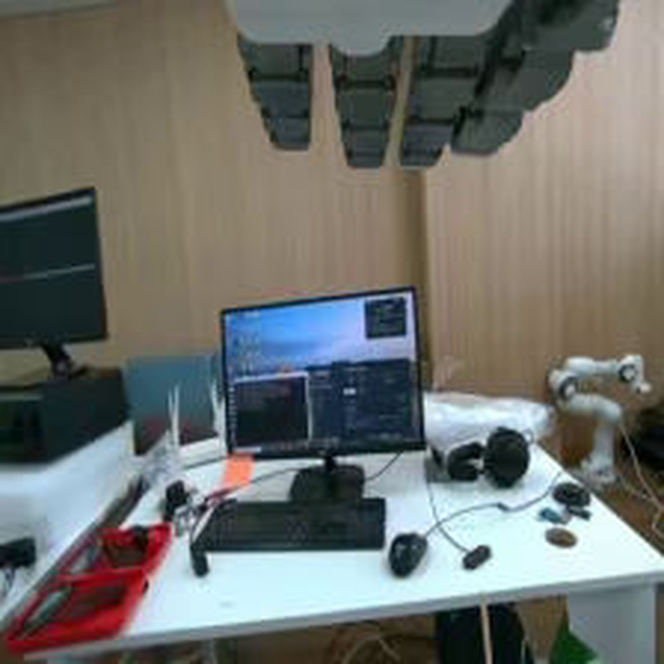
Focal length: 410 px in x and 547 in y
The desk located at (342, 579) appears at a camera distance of 2.6 feet.
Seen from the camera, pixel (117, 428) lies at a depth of 4.2 feet.
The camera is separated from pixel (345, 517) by 3.1 feet.
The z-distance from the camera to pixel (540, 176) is 8.3 feet.
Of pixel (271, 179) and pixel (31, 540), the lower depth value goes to pixel (31, 540).
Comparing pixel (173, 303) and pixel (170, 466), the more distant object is pixel (173, 303).
